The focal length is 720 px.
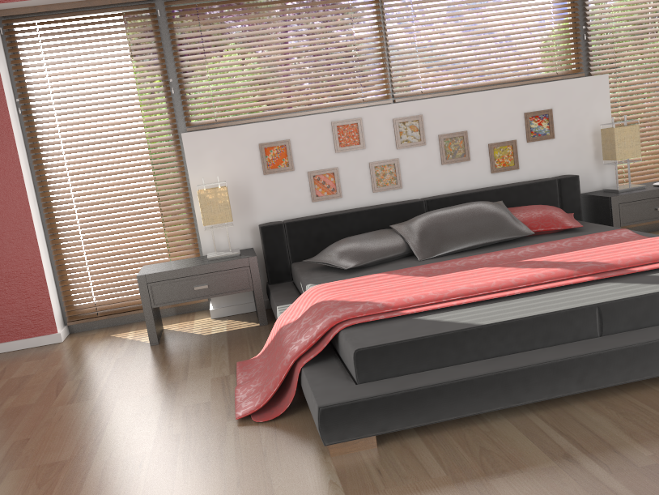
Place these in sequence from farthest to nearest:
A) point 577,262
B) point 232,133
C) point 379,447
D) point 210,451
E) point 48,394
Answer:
1. point 232,133
2. point 48,394
3. point 577,262
4. point 210,451
5. point 379,447

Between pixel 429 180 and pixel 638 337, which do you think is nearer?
pixel 638 337

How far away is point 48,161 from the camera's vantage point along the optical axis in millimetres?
4687

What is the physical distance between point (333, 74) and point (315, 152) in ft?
2.00

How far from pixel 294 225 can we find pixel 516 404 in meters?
2.35

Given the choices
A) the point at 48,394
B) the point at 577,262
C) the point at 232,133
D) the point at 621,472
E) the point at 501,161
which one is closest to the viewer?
the point at 621,472

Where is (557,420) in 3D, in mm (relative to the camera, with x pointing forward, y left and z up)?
(2402, -772, -584)

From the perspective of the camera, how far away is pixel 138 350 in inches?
164

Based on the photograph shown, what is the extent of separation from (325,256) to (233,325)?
2.60 feet

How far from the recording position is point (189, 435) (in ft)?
9.04

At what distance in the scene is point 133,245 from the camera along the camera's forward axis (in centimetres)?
484

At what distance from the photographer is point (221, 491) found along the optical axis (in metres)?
2.25

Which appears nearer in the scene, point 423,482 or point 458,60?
point 423,482

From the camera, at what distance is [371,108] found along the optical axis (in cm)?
470

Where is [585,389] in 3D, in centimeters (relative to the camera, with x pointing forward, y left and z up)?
(247, -89, -49)

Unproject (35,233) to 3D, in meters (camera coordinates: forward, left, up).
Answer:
(4.56, 1.85, 0.09)

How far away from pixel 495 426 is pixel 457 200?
8.01 feet

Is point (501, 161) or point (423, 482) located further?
point (501, 161)

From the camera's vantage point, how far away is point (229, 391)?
3.20 meters

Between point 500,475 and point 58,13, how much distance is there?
3994mm

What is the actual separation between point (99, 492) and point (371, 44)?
353 cm

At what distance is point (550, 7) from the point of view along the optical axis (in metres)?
5.08

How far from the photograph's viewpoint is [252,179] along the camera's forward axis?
4634 mm
